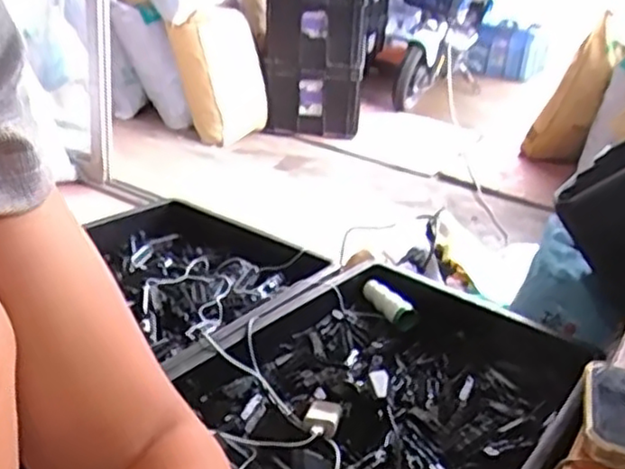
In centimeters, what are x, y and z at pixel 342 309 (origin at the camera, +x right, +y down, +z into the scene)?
(4.7, 12.0, 110.1)

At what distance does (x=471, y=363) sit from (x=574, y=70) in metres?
2.019

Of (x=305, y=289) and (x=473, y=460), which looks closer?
(x=473, y=460)

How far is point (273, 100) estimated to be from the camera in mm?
2931

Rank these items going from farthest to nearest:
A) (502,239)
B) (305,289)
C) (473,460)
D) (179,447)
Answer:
(502,239), (305,289), (473,460), (179,447)

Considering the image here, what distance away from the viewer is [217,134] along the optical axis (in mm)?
2723

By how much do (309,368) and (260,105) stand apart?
2120mm

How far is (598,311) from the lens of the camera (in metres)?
1.047

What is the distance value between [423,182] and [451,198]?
120 mm

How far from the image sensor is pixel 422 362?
1005mm

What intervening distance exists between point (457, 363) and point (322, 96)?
6.659ft

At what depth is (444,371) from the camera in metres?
0.992

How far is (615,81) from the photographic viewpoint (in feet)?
8.013

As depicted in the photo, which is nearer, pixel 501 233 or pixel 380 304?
pixel 380 304

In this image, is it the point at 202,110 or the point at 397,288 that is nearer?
the point at 397,288

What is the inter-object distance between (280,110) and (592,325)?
207.0cm

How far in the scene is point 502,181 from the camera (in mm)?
2681

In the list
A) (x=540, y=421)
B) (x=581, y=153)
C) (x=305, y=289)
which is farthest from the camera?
(x=581, y=153)

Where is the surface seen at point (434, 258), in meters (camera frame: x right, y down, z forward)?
(0.241, 0.047, 1.363)

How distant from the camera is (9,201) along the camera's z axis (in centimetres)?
21.3

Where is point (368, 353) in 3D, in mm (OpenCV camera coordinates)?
(83, 176, 1024)

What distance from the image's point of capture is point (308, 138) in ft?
9.630

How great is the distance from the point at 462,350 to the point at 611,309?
0.752 feet
